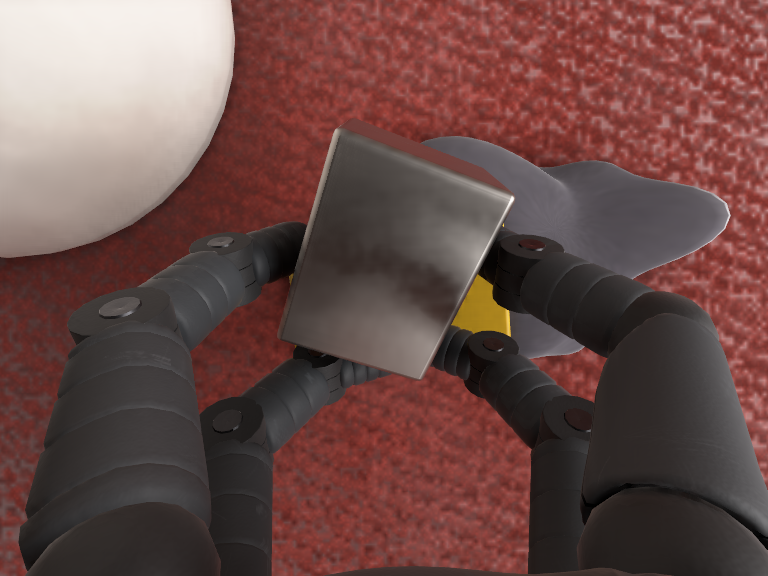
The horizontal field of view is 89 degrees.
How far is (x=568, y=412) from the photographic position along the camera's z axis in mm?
99

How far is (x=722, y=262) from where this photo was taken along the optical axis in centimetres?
18.4

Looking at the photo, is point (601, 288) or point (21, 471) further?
point (21, 471)

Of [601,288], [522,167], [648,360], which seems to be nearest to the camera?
[648,360]

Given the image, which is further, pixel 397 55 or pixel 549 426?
pixel 397 55

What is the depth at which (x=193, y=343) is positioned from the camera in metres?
0.086

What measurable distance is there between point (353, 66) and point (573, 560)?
0.638 feet

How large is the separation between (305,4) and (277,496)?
0.229 metres

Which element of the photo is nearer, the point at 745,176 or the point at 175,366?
the point at 175,366

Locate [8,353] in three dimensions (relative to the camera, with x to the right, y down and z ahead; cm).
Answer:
(-17.3, 3.0, 18.0)

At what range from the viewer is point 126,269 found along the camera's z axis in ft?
0.593

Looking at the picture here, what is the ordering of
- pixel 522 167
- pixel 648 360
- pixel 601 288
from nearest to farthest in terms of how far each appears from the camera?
pixel 648 360, pixel 601 288, pixel 522 167

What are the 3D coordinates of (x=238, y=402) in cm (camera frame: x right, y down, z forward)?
(-3.9, 3.0, 10.4)

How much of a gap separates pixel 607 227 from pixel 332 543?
0.186 m

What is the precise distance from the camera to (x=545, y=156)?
0.183 m

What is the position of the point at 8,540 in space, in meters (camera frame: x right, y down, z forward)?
(-0.173, 0.116, 0.181)

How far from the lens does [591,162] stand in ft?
0.552

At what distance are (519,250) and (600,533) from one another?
0.068 m

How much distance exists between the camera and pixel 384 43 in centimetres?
18.2

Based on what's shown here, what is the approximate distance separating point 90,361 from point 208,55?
14.0 cm

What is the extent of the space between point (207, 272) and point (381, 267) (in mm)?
42

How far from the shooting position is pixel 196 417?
0.062m

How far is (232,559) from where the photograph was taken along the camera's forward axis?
0.071 meters
